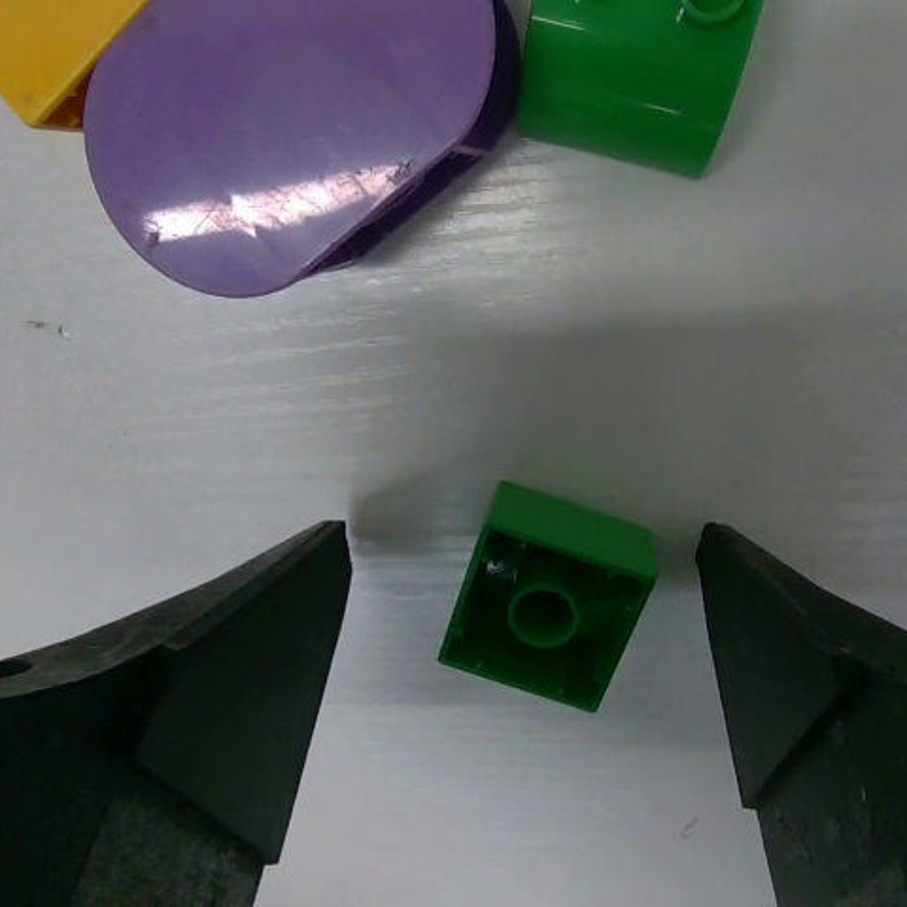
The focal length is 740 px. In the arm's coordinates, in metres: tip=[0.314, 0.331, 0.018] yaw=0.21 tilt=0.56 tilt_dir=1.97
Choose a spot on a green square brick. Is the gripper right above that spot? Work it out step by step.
Green square brick: at (562, 575)
Spot straight below the gripper: (522, 543)
Gap right in the picture ~ 0.009 m
Gap up in the picture ~ 0.001 m
Picture right, in the arm's axes = (cos(yaw), sin(yaw)) = (cos(0.21), sin(0.21)) = (0.978, 0.208)
Picture up, in the arm's axes = (-sin(yaw), cos(yaw)) = (-0.208, 0.978)
Move = gap right * picture right + gap up * picture up = 0.009 * (0.978, 0.208) + 0.001 * (-0.208, 0.978) = (0.009, 0.003) m
Target = tip + move = (0.314, 0.331) + (0.009, 0.003) = (0.323, 0.334) m
Distance to move = sqrt(0.009**2 + 0.003**2) = 0.009 m
Lined up (within 0.02 m)? 0.009 < 0.02, so yes
